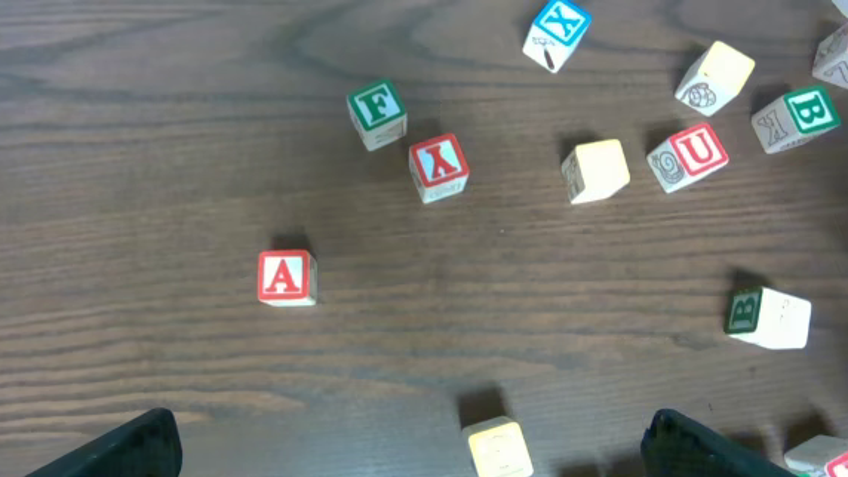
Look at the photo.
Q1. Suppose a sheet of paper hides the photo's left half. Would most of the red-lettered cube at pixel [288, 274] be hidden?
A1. yes

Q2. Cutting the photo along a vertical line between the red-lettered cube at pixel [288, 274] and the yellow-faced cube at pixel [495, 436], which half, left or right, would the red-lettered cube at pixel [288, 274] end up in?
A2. left

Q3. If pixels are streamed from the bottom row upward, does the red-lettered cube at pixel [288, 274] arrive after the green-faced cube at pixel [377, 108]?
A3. no

